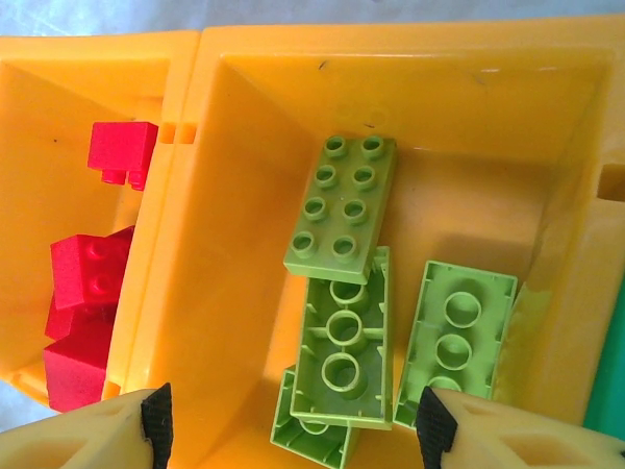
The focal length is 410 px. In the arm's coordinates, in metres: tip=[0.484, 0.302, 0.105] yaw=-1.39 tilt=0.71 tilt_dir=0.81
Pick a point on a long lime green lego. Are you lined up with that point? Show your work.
Long lime green lego: at (344, 365)
Spot straight below the gripper: (360, 374)
Error right in the picture ≈ -0.007 m
Error up in the picture ≈ 0.002 m
Picture right, in the arm's axes = (cos(yaw), sin(yaw)) = (cos(-1.39), sin(-1.39)) = (0.180, -0.984)
Picture up, in the arm's axes = (-sin(yaw), cos(yaw)) = (0.984, 0.180)
Move = error right × picture right + error up × picture up = -0.007 × (0.180, -0.984) + 0.002 × (0.984, 0.180) = (0.001, 0.007) m
New position = tip + move = (0.484, 0.302) + (0.001, 0.007) = (0.485, 0.309) m
Distance to move = √(0.001² + 0.007²) = 0.007 m
Lined up (within 0.02 m)? 0.007 < 0.02, so yes
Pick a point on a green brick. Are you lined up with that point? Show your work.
Green brick: at (334, 240)
Spot straight below the gripper: (360, 374)
Error right in the picture ≈ -0.010 m
Error up in the picture ≈ 0.047 m
Picture right, in the arm's axes = (cos(yaw), sin(yaw)) = (cos(-1.39), sin(-1.39)) = (0.180, -0.984)
Picture up, in the arm's axes = (-sin(yaw), cos(yaw)) = (0.984, 0.180)
Move = error right × picture right + error up × picture up = -0.010 × (0.180, -0.984) + 0.047 × (0.984, 0.180) = (0.044, 0.018) m
New position = tip + move = (0.484, 0.302) + (0.044, 0.018) = (0.528, 0.320) m
Distance to move = √(0.044² + 0.018²) = 0.048 m
Lined up (within 0.02 m)? 0.048 ≥ 0.02, so no
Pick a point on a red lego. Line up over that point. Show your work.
Red lego: at (121, 145)
Spot straight below the gripper: (360, 374)
Error right in the picture ≈ -0.086 m
Error up in the picture ≈ 0.086 m
Picture right, in the arm's axes = (cos(yaw), sin(yaw)) = (cos(-1.39), sin(-1.39)) = (0.180, -0.984)
Picture up, in the arm's axes = (-sin(yaw), cos(yaw)) = (0.984, 0.180)
Move = error right × picture right + error up × picture up = -0.086 × (0.180, -0.984) + 0.086 × (0.984, 0.180) = (0.069, 0.100) m
New position = tip + move = (0.484, 0.302) + (0.069, 0.100) = (0.553, 0.402) m
Distance to move = √(0.069² + 0.100²) = 0.121 m
Lined up already (within 0.02 m)? 0.121 ≥ 0.02, so no
